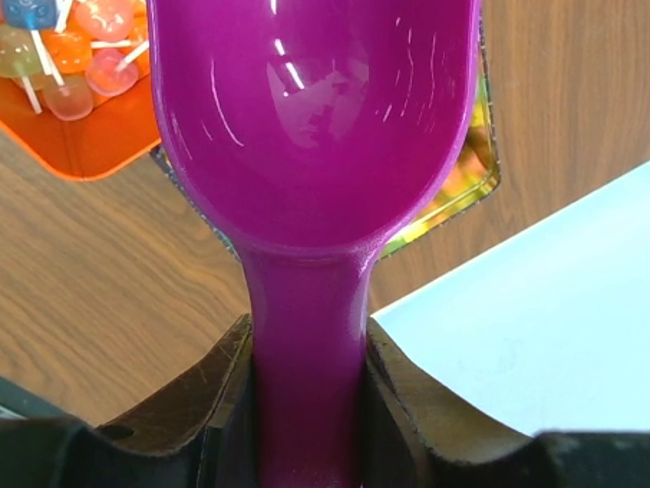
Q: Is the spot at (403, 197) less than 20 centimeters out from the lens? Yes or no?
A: yes
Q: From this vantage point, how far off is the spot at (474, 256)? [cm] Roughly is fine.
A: roughly 54 centimeters
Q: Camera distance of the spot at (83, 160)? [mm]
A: roughly 247 millimeters
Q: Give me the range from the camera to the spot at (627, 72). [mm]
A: roughly 446 millimeters
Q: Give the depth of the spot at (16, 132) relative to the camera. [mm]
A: roughly 216 millimeters
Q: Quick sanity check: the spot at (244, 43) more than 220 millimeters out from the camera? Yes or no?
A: no
